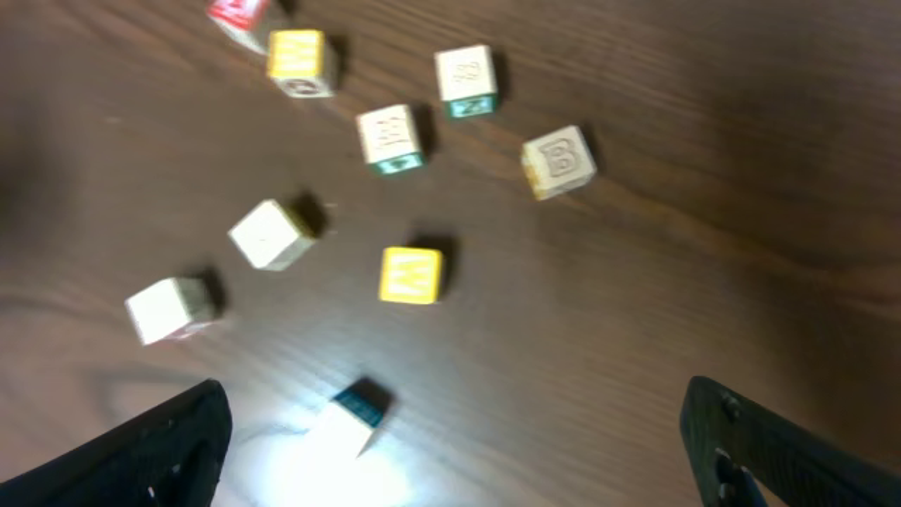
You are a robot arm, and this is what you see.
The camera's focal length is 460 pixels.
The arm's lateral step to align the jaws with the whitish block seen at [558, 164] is six centimetres to the right.
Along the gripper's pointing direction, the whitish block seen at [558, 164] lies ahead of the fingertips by eighteen centimetres.
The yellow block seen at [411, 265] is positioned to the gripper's left.
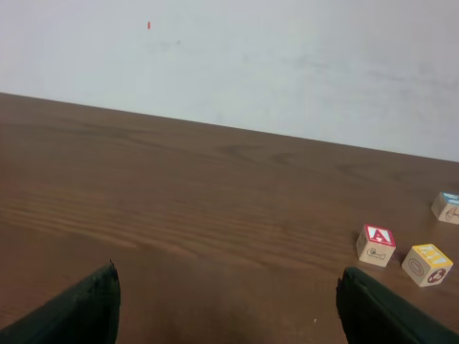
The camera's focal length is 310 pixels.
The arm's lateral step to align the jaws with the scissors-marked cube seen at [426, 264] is twenty centimetres to the right.
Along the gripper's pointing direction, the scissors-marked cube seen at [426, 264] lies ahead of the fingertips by seventeen centimetres.
